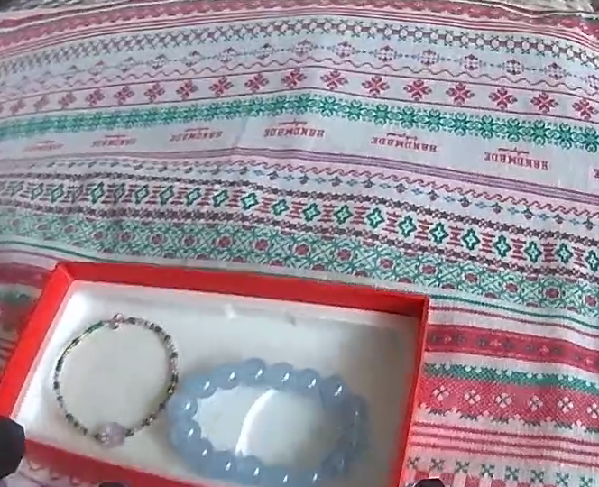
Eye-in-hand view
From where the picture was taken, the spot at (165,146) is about 39 cm away.
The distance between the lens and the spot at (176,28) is 45 cm.
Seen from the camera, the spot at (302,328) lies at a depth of 24 cm.
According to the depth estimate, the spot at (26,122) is 44 cm from the camera.
